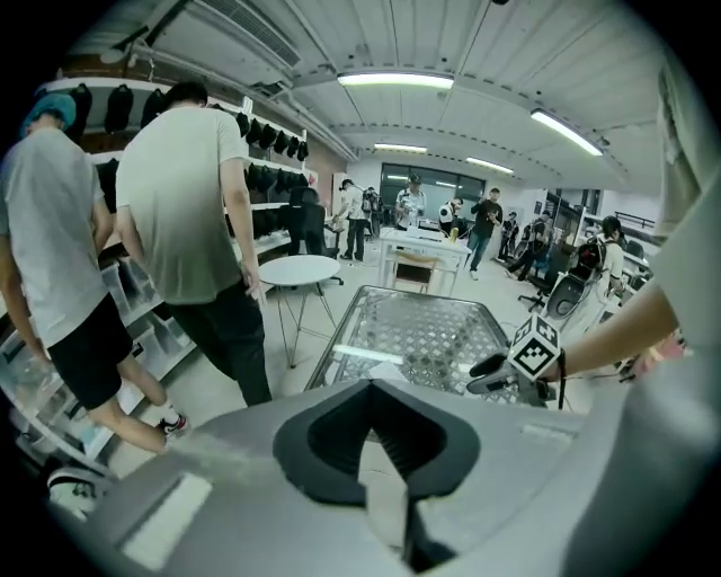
* **the spot at [486, 370] distance to camera:** 32 centimetres
* **the spot at [478, 291]/the spot at [313, 318] farther from lens:** the spot at [478, 291]
* **distance camera to the spot at [435, 327]:** 59 centimetres
* **line length the spot at [272, 211] to the spot at [486, 370]:** 200 centimetres
* **estimated depth of the spot at [287, 220]:** 160 centimetres
* **the spot at [407, 363] observed depth:** 45 centimetres
* **distance between the spot at [287, 220] and the spot at [313, 318]:** 105 centimetres
